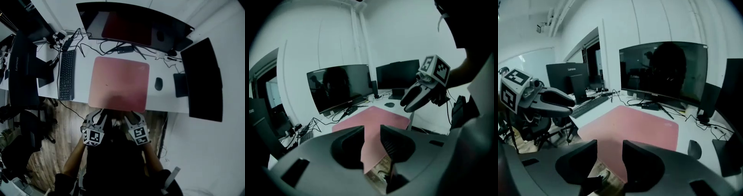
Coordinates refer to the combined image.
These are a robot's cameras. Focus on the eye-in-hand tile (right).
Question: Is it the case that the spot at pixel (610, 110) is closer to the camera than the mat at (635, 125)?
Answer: No

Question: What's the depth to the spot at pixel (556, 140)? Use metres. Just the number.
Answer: 0.907

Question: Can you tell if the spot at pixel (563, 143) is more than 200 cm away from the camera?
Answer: No

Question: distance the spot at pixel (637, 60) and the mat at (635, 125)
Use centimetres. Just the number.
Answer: 45.1

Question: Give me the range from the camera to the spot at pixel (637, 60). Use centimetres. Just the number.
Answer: 50.2

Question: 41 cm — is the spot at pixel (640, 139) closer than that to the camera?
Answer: Yes

